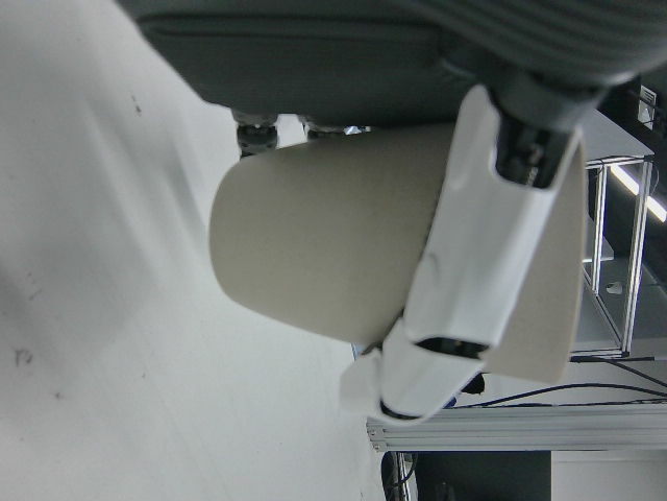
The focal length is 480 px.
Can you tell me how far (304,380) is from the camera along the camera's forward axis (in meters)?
0.48

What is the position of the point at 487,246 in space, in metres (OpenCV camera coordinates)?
(0.025, 0.000, 0.079)

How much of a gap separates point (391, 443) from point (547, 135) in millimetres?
762

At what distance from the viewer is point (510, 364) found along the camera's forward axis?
10.8 centimetres

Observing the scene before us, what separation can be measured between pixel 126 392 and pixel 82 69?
0.15 metres

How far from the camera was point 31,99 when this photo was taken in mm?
187

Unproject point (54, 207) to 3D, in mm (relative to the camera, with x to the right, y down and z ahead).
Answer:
(-113, -17, 193)

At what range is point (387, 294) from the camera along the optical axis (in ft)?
0.36

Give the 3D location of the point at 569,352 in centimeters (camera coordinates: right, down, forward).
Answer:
(5.0, 2.2, 10.4)

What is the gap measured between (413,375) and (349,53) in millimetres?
63

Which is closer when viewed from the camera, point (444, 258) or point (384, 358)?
point (444, 258)

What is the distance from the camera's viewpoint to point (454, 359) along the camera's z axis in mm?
92

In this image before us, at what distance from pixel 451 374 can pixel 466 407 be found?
2.287ft

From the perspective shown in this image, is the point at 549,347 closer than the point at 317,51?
No

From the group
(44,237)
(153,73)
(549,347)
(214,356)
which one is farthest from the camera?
(214,356)

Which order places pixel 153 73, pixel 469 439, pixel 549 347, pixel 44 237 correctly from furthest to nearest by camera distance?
pixel 469 439, pixel 153 73, pixel 44 237, pixel 549 347

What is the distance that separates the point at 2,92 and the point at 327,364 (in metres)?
0.46

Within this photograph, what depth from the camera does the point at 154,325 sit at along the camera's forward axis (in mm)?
251

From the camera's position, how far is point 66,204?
0.654ft

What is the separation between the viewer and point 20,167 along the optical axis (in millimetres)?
179

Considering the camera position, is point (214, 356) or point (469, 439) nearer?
point (214, 356)

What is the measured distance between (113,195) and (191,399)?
12.4 cm

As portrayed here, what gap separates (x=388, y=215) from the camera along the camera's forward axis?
11.0 cm
